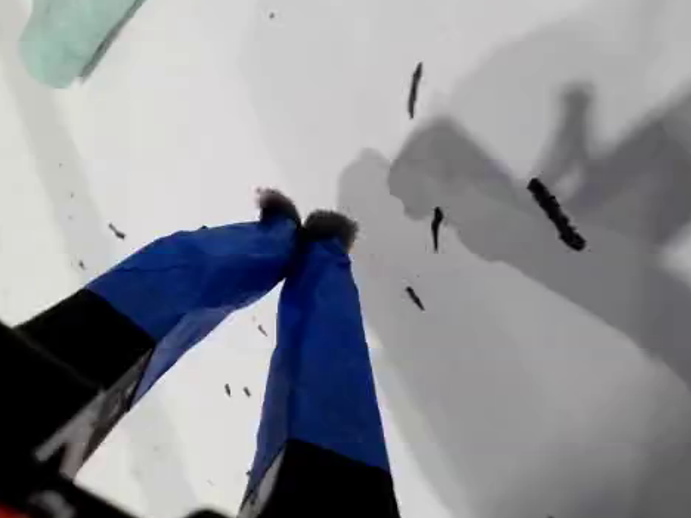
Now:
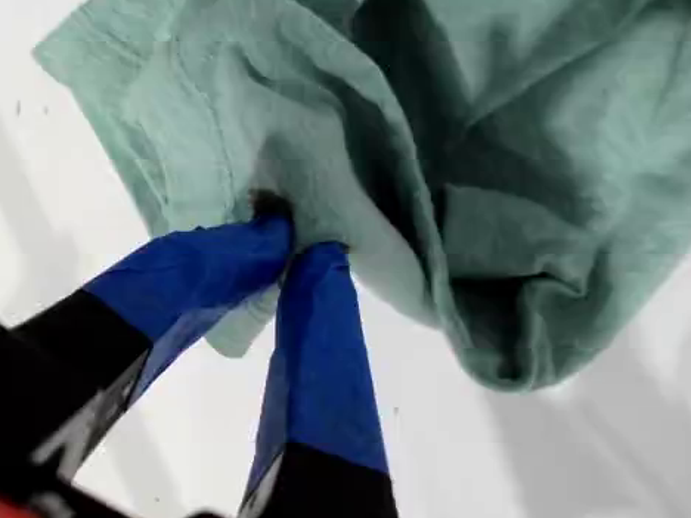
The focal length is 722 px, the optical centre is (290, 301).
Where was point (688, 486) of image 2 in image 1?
out of view
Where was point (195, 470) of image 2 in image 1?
[60, 122]
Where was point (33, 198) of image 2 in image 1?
out of view
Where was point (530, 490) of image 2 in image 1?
out of view
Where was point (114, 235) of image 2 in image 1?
out of view
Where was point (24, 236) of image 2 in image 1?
out of view
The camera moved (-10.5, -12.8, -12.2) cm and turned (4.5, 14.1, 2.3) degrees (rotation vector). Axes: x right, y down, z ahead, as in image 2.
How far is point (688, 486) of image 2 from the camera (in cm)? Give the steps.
In image 1: out of view, so can't triangulate
Estimated depth ≈ 22.9 cm
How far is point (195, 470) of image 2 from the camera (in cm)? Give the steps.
In image 1: (60, 122)
Lens distortion: small
Without the rotation = (60, 122) rotated by (-4.5, -14.1, -2.3) degrees = (-158, 178)
Parallax in x = -158 - 195 = -353 px
Pixels from centre = -158 - 290 = -448 px
Depth = (focal length * move right - pixels from centre * move ahead) / parallax = (722 * (-10.5) - (-448) * (-12.2)) / (-353) = (-7581 - 5465.6) / (-353) = -13046.6 / (-353) = 37.0 cm
